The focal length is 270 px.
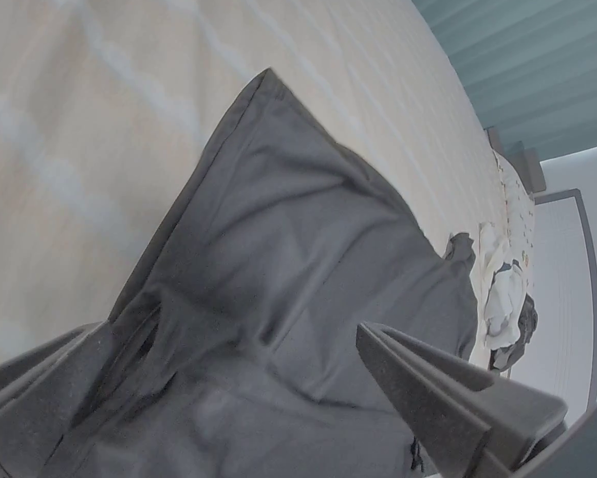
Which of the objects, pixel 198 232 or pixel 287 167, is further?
pixel 287 167

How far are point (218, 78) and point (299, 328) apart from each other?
18.7cm

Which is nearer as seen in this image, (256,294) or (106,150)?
(106,150)

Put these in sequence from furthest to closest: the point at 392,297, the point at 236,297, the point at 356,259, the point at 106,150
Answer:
the point at 392,297 → the point at 356,259 → the point at 236,297 → the point at 106,150

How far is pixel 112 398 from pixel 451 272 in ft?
1.550

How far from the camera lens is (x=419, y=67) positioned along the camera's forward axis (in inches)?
21.01

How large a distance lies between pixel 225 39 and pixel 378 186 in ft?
0.644

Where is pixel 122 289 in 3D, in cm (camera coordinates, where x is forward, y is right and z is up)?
(11.5, -8.6, -2.8)

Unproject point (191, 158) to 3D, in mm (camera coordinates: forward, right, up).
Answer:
(145, -63, 48)

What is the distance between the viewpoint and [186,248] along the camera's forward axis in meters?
0.132

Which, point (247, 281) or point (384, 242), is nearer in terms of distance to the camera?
point (247, 281)

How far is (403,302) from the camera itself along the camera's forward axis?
0.306 m

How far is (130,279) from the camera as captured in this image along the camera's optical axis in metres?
0.117

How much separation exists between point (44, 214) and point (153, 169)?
6.3cm

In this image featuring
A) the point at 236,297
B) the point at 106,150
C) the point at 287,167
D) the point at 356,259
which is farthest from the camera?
the point at 356,259

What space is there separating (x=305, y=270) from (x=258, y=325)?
5.3cm

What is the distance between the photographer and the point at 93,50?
0.100 metres

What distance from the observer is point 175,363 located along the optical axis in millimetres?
118

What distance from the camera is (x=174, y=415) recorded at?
0.114m

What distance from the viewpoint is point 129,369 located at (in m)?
0.104

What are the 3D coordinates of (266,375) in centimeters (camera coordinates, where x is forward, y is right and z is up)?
(15.7, -1.6, -8.4)

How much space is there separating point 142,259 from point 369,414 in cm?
24.6

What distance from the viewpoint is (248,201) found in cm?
15.9
